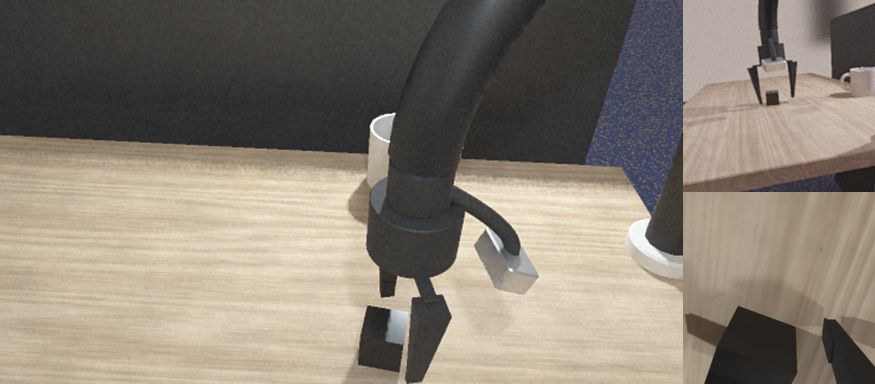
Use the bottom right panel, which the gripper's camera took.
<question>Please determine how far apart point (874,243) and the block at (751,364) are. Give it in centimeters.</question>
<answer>approximately 9.1 cm</answer>
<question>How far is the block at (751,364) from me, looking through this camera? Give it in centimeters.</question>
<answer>approximately 9.8 cm</answer>
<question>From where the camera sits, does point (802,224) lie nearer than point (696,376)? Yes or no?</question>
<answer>yes</answer>
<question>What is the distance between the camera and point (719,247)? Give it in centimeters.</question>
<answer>approximately 11.8 cm</answer>
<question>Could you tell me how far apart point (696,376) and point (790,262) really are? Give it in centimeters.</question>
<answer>approximately 11.5 cm</answer>
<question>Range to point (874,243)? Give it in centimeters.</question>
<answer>approximately 11.2 cm</answer>
